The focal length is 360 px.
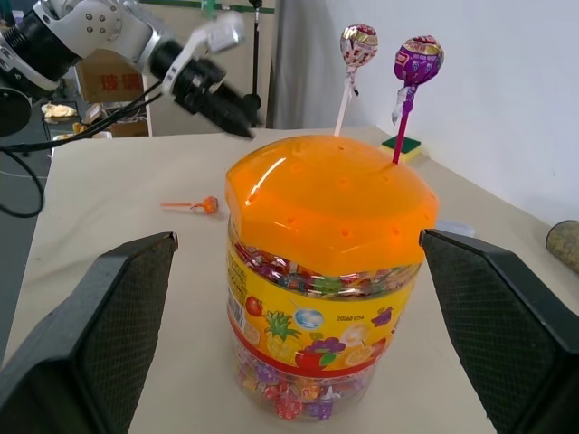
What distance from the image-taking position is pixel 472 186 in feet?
2.392

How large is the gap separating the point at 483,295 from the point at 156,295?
73 mm

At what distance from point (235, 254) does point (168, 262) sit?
5.31 inches

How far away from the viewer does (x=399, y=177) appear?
0.757ft

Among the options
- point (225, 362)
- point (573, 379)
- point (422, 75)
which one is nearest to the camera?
point (573, 379)

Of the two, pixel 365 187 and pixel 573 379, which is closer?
pixel 573 379

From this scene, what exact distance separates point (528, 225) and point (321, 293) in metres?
0.568

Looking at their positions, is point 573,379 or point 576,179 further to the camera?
point 576,179

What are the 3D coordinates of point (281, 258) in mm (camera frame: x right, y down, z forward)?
(-1, 24, 212)

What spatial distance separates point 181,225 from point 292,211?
33.3 centimetres

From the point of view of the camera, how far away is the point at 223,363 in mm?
335

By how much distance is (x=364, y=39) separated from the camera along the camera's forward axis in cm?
24.1

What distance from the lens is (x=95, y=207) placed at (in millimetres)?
522

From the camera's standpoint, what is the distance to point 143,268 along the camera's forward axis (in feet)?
0.259

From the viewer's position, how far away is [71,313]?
61 millimetres

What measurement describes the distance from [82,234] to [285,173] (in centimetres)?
36.1

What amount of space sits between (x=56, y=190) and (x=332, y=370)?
0.512 m

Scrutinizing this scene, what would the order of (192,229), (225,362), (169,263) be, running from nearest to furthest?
(169,263) < (225,362) < (192,229)

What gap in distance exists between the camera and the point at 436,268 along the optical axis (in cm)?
9.6

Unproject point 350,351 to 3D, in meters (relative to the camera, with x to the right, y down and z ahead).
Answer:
(0.046, 0.090, 0.241)

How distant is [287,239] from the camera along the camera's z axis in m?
0.204

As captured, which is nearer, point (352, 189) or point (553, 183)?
point (352, 189)

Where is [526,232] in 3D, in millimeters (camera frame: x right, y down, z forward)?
(408, 25, 592)
